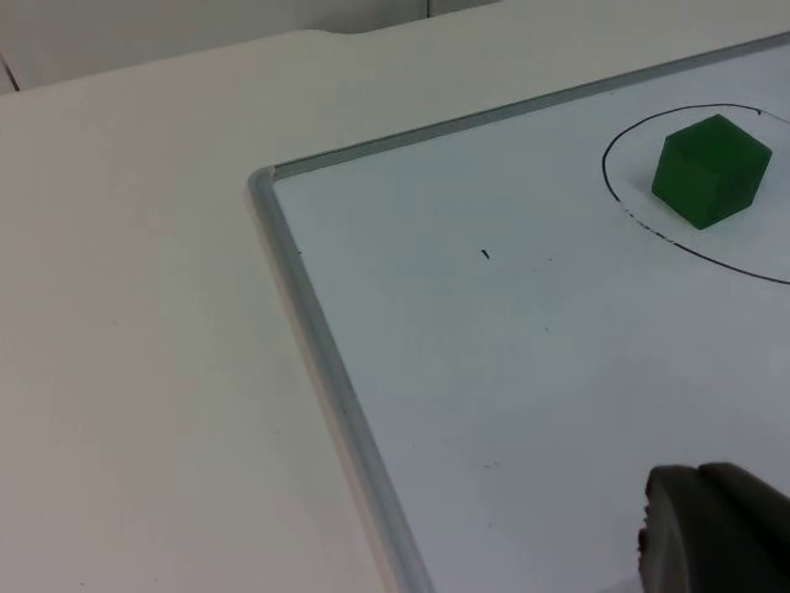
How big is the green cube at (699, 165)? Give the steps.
True size ≈ 7.8 cm
Endpoints: (665, 141), (752, 202)
Size in the image = √((752 − 665)² + (202 − 141)²) = 106 px
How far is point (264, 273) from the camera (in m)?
0.52
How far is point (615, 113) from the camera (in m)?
0.62
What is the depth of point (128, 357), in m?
0.48
